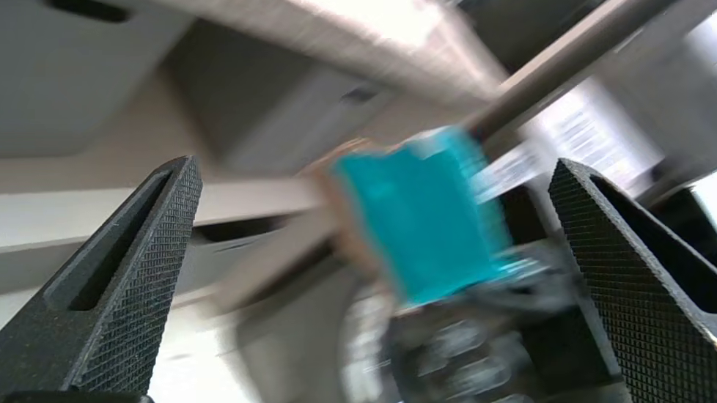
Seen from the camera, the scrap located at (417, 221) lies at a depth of 6.9in.
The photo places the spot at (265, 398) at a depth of 43.7in.
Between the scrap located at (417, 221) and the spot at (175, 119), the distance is 30.4in.
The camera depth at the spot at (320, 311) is 40.0in.
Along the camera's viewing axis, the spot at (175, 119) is 33.2in out.
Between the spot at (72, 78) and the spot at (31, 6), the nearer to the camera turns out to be the spot at (31, 6).
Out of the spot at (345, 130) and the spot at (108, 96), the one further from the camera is the spot at (345, 130).
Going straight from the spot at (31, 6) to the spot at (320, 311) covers 30.4in.
